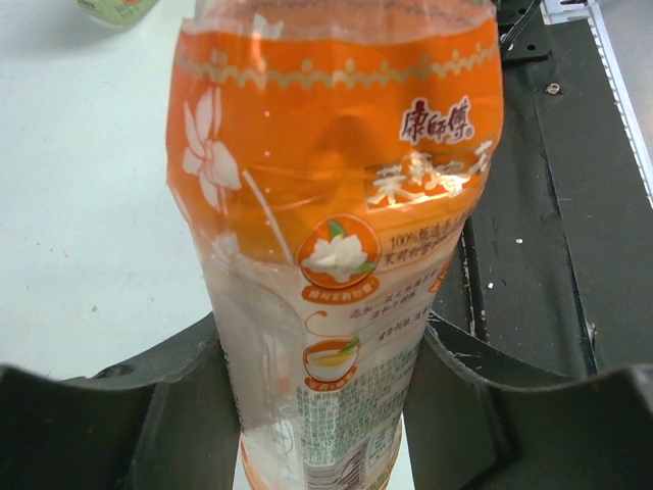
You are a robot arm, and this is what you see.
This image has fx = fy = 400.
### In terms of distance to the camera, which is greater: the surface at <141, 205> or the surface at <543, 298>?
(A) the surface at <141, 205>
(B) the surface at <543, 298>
A

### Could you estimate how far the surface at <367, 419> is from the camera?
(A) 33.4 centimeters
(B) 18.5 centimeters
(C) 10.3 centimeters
C

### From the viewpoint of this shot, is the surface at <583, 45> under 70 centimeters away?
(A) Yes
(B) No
A

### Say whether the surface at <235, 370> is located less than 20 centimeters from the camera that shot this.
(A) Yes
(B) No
A

